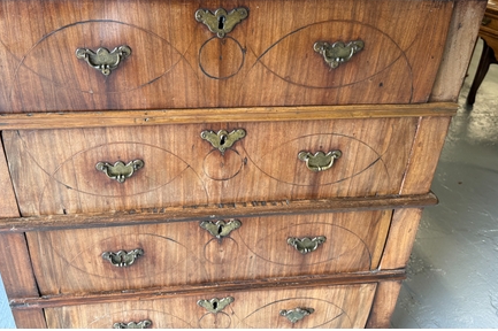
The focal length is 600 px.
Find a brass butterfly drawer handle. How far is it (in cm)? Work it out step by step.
Position in the image: (104, 58)
Edge pixels: (76, 56), (129, 55)
Span in pixels = √((129 - 76)² + (56 - 55)²) = 53 px
Actual span ≈ 8.0 cm
Depth = focal length × actual span / span in pixels = 600 × 8.0 / 53 = 90.6 cm
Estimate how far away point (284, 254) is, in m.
1.107
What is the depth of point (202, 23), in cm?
89.4
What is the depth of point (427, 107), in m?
0.982
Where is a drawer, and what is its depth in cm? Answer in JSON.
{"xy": [205, 51], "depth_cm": 91.0}
